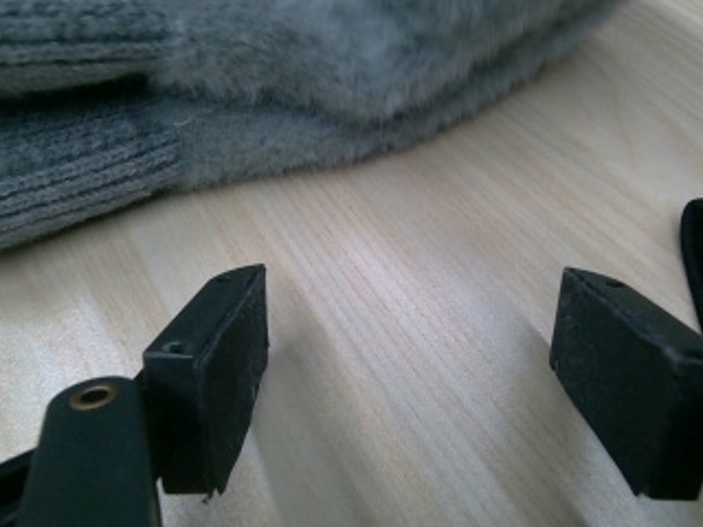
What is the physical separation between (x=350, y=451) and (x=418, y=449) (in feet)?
0.045

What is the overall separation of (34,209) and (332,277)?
7.1cm

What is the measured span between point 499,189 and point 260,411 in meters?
0.084

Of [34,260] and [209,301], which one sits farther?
[34,260]

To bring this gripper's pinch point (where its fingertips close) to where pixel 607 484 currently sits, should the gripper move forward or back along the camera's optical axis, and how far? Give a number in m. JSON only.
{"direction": "back", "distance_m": 0.020}

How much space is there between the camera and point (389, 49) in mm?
116

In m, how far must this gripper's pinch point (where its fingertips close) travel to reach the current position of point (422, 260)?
0.012

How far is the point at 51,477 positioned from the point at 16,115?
0.314 feet

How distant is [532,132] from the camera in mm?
140

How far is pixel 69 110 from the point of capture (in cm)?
11.2

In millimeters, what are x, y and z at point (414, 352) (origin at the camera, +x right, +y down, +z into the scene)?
(14, 20, 107)

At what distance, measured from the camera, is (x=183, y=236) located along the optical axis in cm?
12.4

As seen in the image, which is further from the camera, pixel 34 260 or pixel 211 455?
pixel 34 260

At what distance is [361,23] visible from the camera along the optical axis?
114mm

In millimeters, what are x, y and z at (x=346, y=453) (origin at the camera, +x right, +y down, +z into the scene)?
(-1, 39, 97)

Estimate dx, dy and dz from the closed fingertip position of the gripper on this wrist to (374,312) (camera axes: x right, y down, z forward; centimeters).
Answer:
(-0.6, 0.5, 0.0)

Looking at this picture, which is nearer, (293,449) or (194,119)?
(293,449)

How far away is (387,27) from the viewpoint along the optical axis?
11.4 cm

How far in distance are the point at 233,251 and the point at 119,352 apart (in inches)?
1.37

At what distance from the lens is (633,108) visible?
5.71 inches

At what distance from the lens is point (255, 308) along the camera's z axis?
0.267 feet

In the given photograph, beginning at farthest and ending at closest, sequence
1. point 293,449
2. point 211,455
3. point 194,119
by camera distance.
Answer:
point 194,119, point 293,449, point 211,455

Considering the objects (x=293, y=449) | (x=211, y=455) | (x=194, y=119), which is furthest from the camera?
(x=194, y=119)

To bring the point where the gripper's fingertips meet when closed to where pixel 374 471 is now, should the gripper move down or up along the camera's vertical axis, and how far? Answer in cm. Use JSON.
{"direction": "down", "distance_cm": 3.5}

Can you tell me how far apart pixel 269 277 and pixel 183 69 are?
5.2 centimetres

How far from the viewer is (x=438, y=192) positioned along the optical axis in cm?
13.0

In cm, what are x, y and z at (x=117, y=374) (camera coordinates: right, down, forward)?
(-5.1, 2.4, 10.6)
